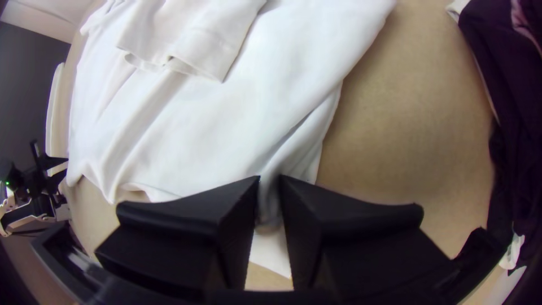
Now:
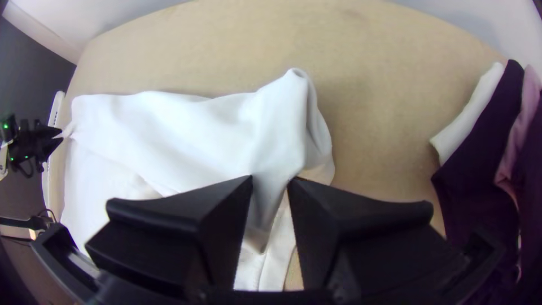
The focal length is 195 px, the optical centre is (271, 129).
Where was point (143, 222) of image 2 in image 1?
on the gripper
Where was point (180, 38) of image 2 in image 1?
out of view
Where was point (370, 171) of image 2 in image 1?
[400, 23]
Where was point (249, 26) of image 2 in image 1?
out of view
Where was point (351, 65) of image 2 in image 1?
out of view
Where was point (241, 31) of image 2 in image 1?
out of view
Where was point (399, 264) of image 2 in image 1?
on the gripper
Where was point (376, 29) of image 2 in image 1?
out of view
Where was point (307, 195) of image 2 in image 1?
on the gripper
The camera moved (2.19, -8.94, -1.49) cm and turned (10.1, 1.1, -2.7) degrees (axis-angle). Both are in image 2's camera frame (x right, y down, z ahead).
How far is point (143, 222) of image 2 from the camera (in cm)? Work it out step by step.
Same point in image 1: it moves with the camera, so can't triangulate
Depth by eye ≈ 3.5 cm
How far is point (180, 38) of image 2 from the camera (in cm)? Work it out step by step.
Same point in image 1: out of view, so can't triangulate
Depth by eye ≈ 23.2 cm
